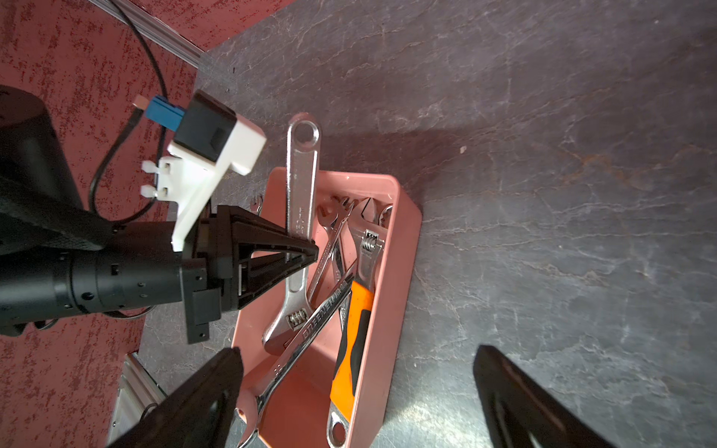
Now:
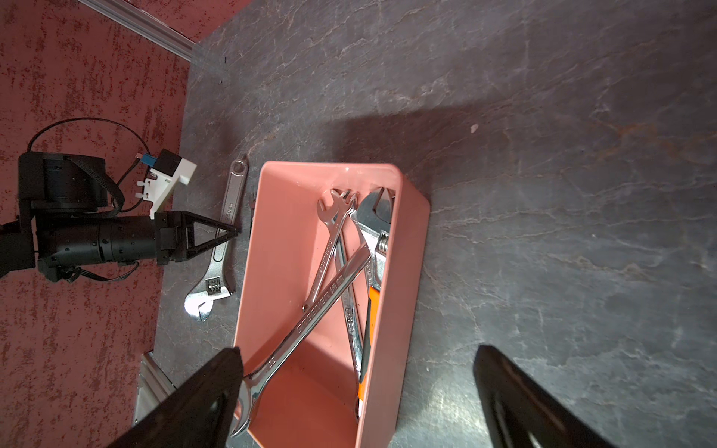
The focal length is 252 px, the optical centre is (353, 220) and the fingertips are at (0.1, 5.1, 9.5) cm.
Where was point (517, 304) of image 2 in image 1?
[495, 305]
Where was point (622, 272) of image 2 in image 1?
[583, 278]
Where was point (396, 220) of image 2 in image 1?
[392, 228]
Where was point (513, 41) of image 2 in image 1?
[498, 78]
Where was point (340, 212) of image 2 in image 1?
[339, 218]
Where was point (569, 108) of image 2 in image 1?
[542, 138]
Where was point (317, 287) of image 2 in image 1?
[314, 287]
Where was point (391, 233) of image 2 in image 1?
[387, 239]
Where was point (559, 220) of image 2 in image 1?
[532, 232]
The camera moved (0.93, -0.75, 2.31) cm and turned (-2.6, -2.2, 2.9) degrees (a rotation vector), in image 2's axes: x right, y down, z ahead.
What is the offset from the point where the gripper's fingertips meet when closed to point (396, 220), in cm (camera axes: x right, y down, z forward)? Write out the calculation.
In image 1: (392, 228)
Lens distortion: small
With the camera's turn undone = (392, 228) rotated by (2.6, 2.2, -2.9) degrees = (402, 214)
Parallax in x = 402 - 396 = 6 px, too small to triangulate
Depth by eye ~ 16.7 cm
Right of the camera = (x - centre x) * depth / focal length = (396 - 353) * 16.7 / 252 = 2.8 cm
Down from the camera = (y - centre y) * depth / focal length = (220 - 220) * 16.7 / 252 = 0.0 cm
From the fingertips = (right, down, depth) - fingertips = (2.8, 0.0, 16.7) - (0.1, 5.1, 9.5) = (2.7, -5.1, 7.2) cm
Would the fingertips close on that exact spot? no
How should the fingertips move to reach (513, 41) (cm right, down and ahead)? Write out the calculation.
In image 1: (498, 78)
Lens distortion: small
With the camera's turn undone = (498, 78) rotated by (2.6, 2.2, -2.9) degrees = (507, 51)
Parallax in y = 51 - 41 = 10 px
Pixels from centre = 51 - 220 = -169 px
Depth = (focal length * move down - pixels from centre * move ahead) / parallax = (252 * (-0.75) - (-169) * 2.31) / 10 = (-189 - (-390.39)) / 10 = 201.39 / 10 = 20.1 cm
Right of the camera ~ 12.8 cm
Down from the camera ~ -13.3 cm
From the fingertips = (right, down, depth) - fingertips = (12.8, -13.3, 20.1) - (0.1, 5.1, 9.5) = (12.7, -18.4, 10.6) cm
Would the fingertips close on that exact spot? no
